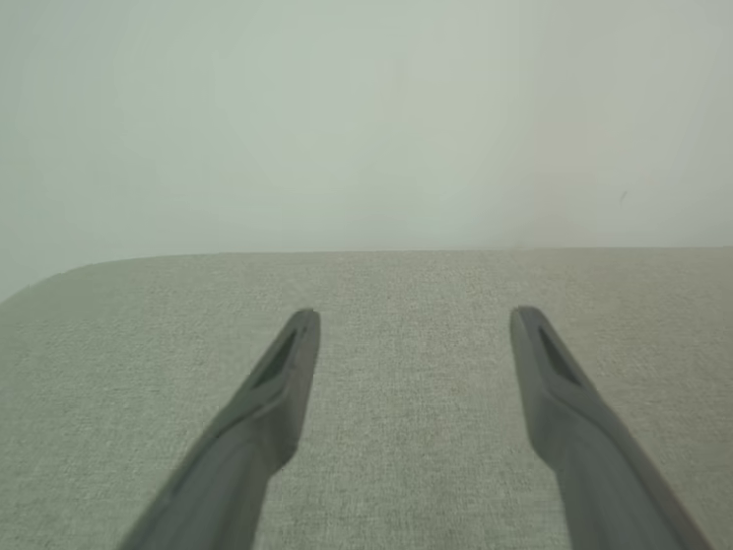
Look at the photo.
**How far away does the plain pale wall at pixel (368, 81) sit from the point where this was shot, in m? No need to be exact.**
0.51 meters

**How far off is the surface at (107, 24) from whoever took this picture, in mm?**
496 millimeters

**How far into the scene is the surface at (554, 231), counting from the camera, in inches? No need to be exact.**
23 inches

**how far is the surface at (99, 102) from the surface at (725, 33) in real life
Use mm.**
657 millimeters

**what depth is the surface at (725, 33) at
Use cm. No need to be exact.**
47 centimeters

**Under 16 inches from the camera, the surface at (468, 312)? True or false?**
true

